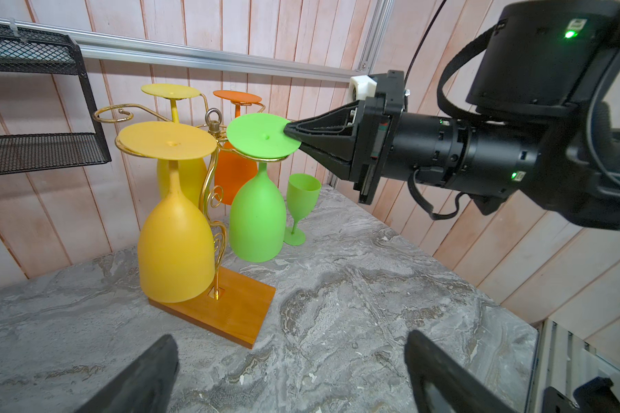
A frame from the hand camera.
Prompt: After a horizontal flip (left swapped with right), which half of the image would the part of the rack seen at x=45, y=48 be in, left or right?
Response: Right.

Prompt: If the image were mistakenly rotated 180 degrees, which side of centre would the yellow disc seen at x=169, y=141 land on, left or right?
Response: Right.

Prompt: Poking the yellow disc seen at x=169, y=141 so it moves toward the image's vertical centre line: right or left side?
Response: Left.

